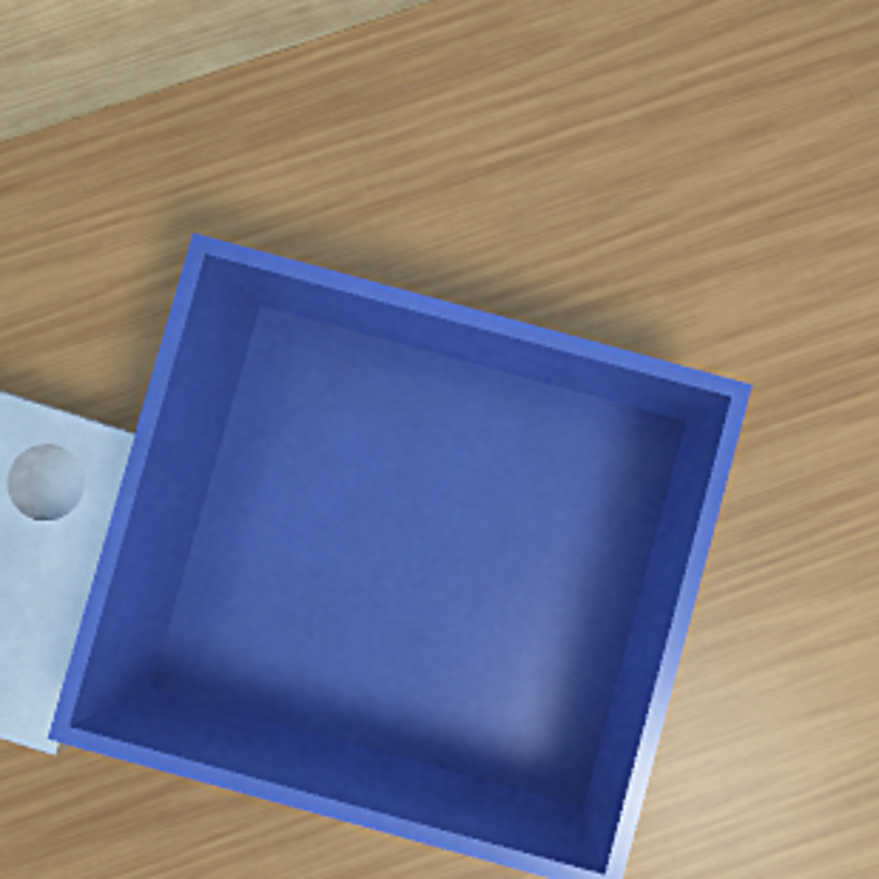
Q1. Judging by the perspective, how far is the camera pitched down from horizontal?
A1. 85°

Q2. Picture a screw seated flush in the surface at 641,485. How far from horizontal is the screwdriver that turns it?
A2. 90°

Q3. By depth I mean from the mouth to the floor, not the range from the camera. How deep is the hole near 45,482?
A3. 2 centimetres

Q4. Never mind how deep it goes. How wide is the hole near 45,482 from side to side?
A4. 4 centimetres

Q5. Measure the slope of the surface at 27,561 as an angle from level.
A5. 0°

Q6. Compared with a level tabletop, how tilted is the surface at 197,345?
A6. 90°

